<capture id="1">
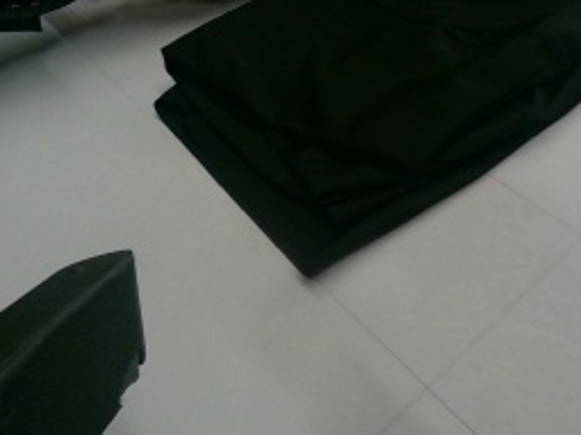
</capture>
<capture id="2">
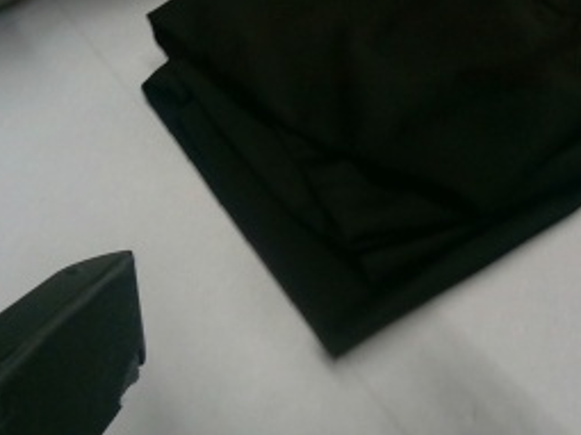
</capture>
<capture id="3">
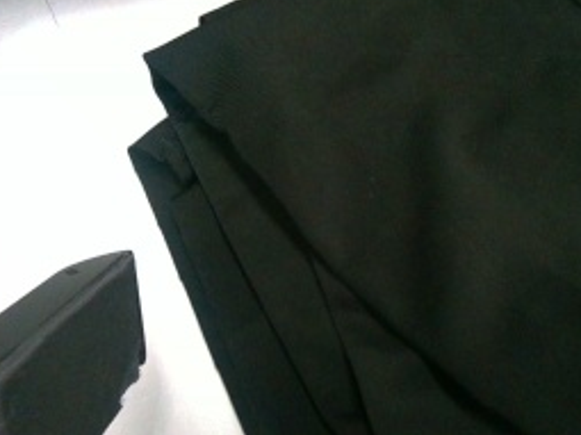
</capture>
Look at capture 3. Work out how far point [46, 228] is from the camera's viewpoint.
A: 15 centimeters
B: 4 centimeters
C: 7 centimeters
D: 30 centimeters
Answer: A
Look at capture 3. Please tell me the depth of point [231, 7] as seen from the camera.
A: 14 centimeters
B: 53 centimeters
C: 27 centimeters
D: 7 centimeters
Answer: A
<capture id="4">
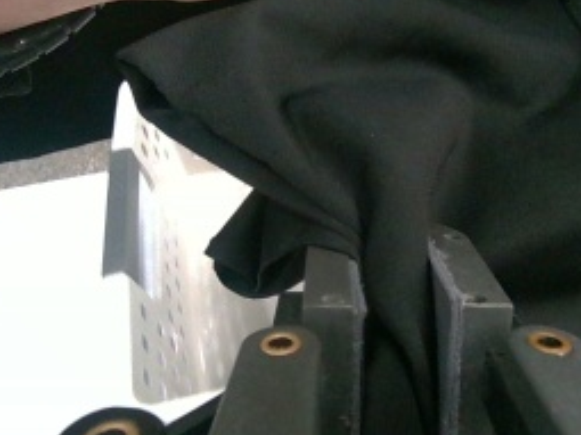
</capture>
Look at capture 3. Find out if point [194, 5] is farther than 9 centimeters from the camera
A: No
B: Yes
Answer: B
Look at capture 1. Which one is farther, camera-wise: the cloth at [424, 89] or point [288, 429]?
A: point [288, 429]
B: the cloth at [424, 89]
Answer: B
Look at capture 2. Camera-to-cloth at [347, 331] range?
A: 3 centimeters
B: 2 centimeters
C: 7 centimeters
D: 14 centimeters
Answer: D
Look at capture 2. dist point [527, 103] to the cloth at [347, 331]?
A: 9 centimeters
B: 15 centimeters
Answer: A
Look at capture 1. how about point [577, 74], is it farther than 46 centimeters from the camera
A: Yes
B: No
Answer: B
